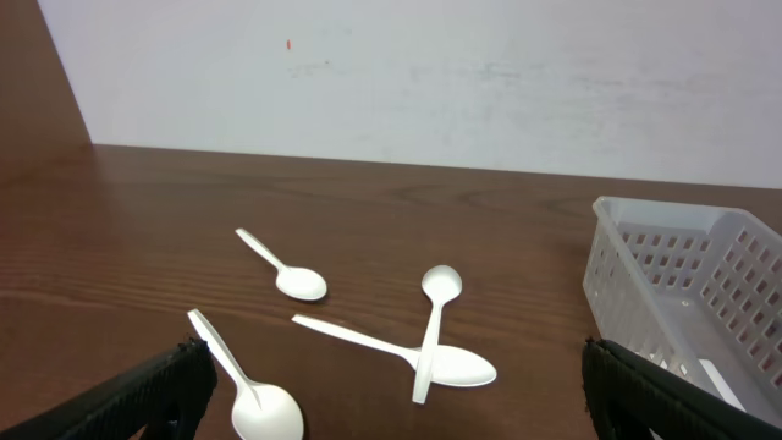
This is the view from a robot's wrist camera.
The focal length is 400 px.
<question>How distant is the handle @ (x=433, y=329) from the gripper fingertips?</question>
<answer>23.4 cm</answer>
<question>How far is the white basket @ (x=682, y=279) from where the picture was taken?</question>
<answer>36.3 cm</answer>
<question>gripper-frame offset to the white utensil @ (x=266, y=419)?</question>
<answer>left by 7.9 cm; down by 14.8 cm; forward by 9.5 cm</answer>
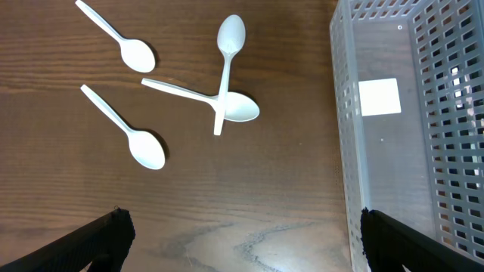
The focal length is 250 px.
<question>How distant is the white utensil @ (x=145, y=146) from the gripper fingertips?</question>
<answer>25.8 cm</answer>
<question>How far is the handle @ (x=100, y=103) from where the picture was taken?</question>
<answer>33.6 cm</answer>
